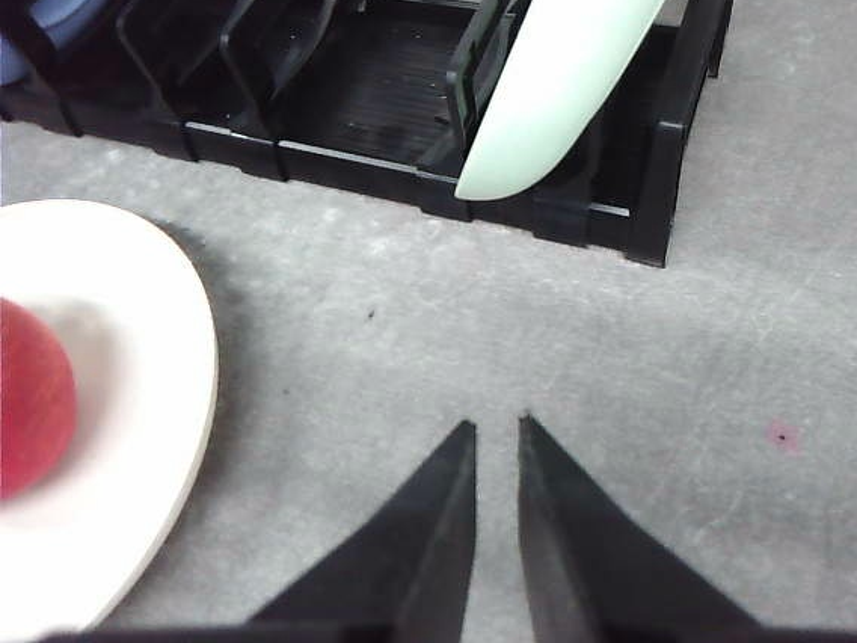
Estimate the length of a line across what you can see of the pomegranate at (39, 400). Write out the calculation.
Real size ≈ 5.7 cm
Endpoints: (39, 319), (39, 482)
Apparent size = 482 - 319 = 163 px
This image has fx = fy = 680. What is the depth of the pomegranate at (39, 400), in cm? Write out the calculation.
Distance = focal length * real size / apparent size = 680 * 5.7 / 163 = 23.8 cm
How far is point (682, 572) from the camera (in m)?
0.08
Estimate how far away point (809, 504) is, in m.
0.22
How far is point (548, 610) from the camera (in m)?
0.09
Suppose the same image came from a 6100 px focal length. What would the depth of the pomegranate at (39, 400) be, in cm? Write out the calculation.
Distance = focal length * real size / apparent size = 6100 * 5.7 / 163 = 213.3 cm
